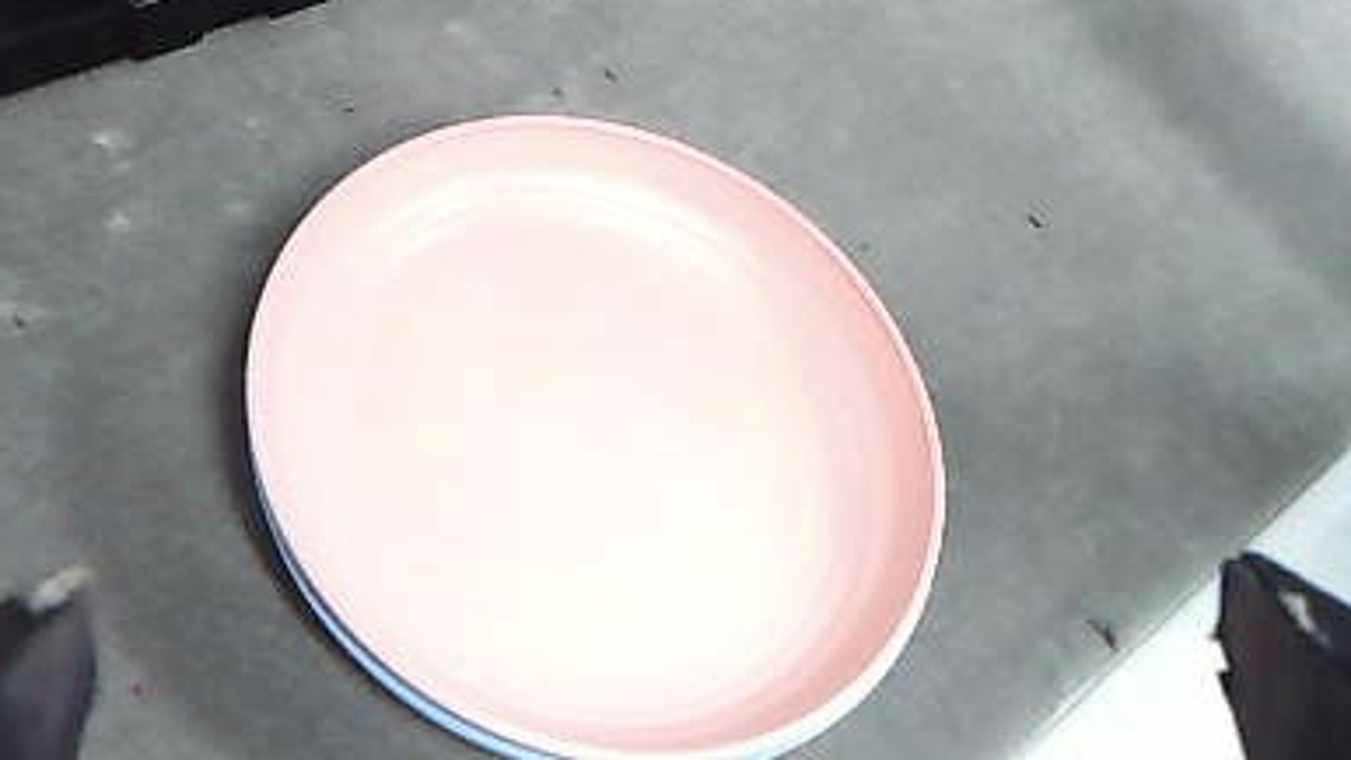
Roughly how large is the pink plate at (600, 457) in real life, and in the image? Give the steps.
Real size: about 19.9 cm
Edges: (288, 243), (897, 649)
Size in the image = sqrt((897 - 288)^2 + (649 - 243)^2) = 732 px
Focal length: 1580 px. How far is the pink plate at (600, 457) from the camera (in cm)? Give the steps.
Depth = focal length * real size / size in the image = 1580 * 19.9 / 732 = 43.0 cm
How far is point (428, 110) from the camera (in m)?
0.533
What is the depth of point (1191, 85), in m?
0.668
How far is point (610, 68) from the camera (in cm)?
56.9
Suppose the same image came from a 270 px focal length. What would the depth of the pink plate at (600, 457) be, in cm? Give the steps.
Depth = focal length * real size / size in the image = 270 * 19.9 / 732 = 7.3 cm
